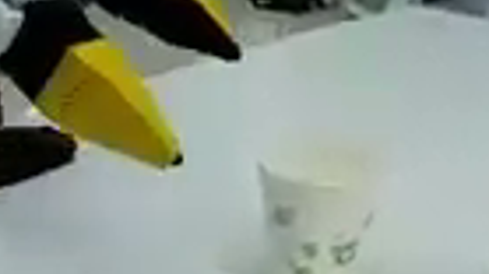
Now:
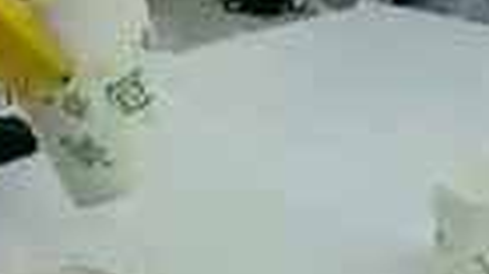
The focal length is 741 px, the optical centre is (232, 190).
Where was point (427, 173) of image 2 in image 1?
[484, 198]
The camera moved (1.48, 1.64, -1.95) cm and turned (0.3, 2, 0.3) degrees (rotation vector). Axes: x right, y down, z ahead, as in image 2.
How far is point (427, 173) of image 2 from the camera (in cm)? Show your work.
Same point in image 1: (484, 198)
Lens distortion: too large to triangulate
Depth by eye ~ 60.8 cm
